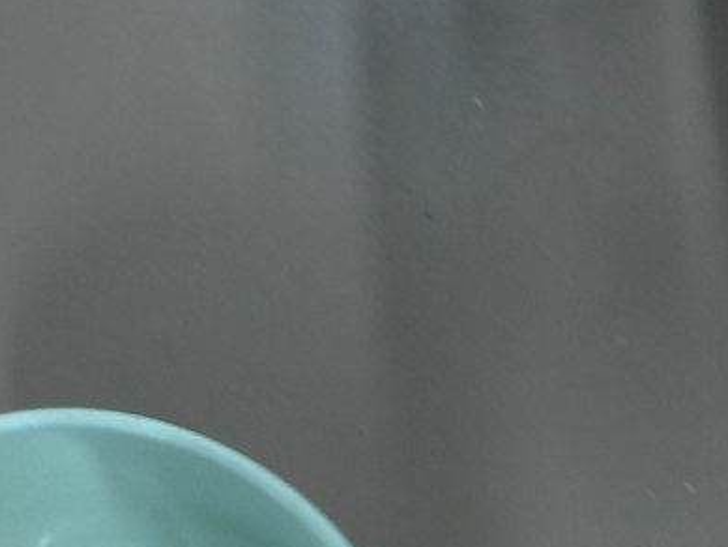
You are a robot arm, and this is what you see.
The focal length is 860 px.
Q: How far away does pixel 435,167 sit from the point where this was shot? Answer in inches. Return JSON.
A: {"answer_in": 12.1}
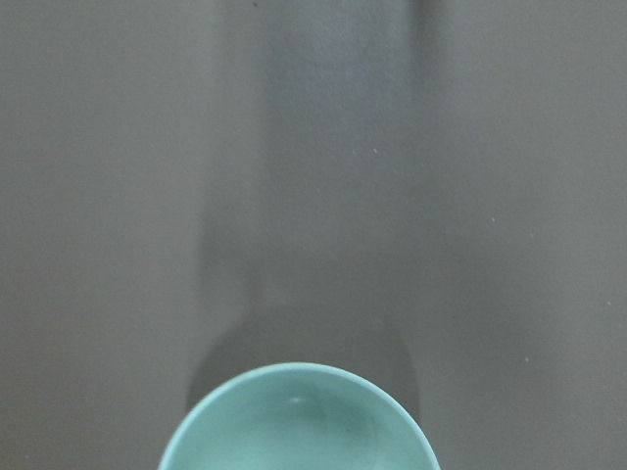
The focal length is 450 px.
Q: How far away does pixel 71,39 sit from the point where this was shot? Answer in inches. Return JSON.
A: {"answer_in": 11.7}
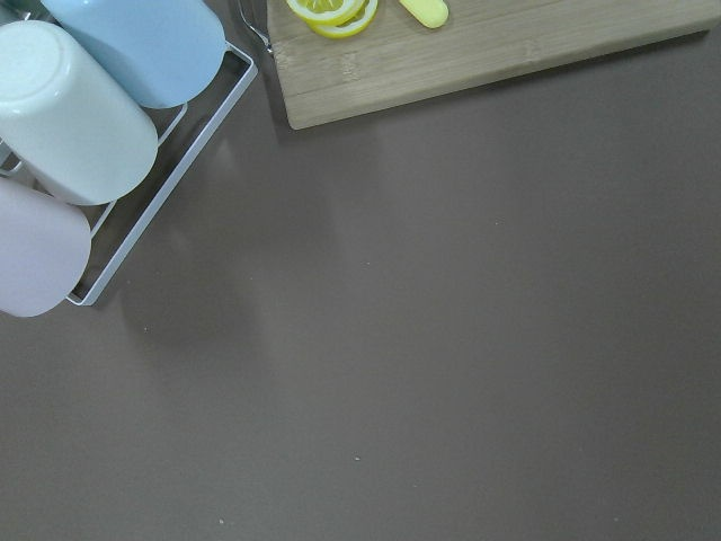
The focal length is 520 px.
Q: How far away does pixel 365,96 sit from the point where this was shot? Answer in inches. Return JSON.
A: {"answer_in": 15.3}
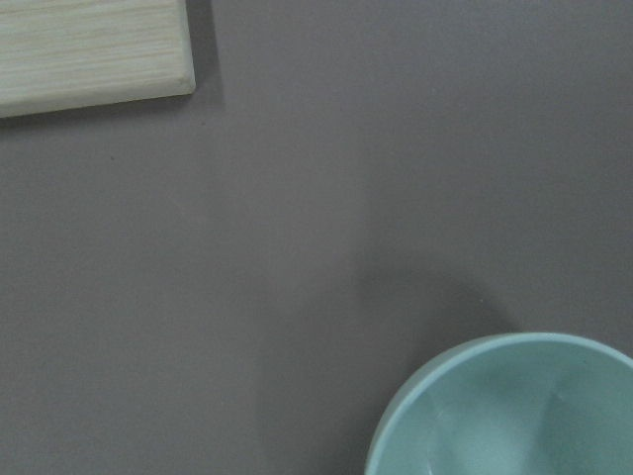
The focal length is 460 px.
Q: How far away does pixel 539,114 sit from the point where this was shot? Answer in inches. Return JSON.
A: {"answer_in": 9.1}
